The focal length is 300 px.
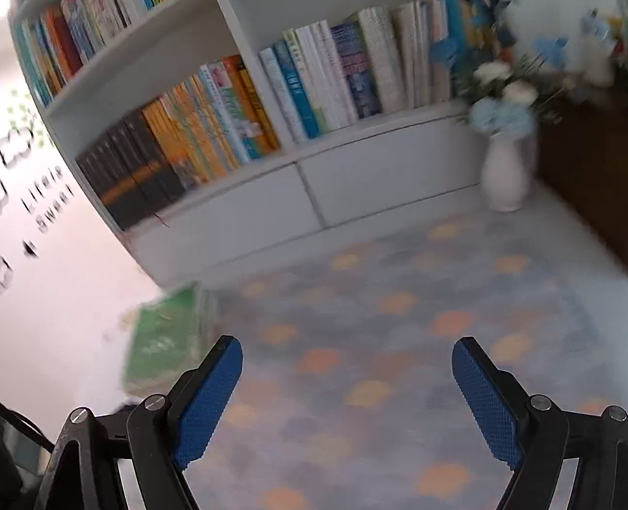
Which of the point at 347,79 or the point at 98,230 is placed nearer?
the point at 347,79

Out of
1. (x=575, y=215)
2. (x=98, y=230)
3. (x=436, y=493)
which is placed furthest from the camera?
(x=98, y=230)

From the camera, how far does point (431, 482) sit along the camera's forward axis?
0.235 m

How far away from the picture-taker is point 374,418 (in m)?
0.320

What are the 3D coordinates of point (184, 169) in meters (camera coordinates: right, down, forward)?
(-0.286, -0.185, 0.594)

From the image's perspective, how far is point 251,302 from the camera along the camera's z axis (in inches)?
22.28

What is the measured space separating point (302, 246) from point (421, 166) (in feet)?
0.983

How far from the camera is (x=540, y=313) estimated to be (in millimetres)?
318

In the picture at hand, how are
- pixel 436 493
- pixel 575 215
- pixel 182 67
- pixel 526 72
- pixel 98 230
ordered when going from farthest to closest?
pixel 98 230, pixel 182 67, pixel 575 215, pixel 526 72, pixel 436 493

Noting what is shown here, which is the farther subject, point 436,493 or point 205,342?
point 205,342

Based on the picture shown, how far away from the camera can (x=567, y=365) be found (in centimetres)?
25.0

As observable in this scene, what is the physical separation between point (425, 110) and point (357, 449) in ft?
1.864

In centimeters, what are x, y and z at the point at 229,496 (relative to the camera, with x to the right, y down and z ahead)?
(-12.3, 31.9, 29.2)

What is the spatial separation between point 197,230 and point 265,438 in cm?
46.3

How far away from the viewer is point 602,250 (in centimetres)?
33.0

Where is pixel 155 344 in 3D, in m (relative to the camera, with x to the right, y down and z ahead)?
(-0.291, 0.160, 0.472)

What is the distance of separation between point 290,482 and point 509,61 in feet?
2.361

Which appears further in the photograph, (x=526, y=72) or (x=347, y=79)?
(x=347, y=79)

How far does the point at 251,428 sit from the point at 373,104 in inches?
23.84

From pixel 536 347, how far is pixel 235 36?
0.642 m

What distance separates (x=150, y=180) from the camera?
568 millimetres

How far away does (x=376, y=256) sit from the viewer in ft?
1.742

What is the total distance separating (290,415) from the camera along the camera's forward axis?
14.28 inches
